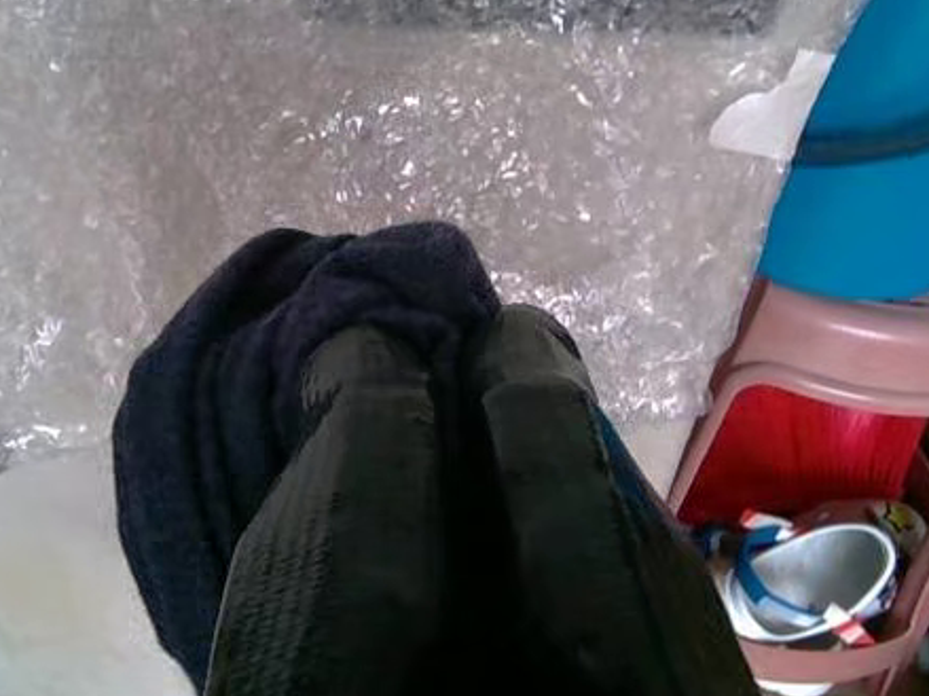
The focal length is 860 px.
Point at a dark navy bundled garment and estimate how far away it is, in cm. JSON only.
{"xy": [219, 432], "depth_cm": 10.3}
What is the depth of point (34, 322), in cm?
31.6
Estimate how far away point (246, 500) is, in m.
0.10
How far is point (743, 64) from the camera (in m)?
0.26
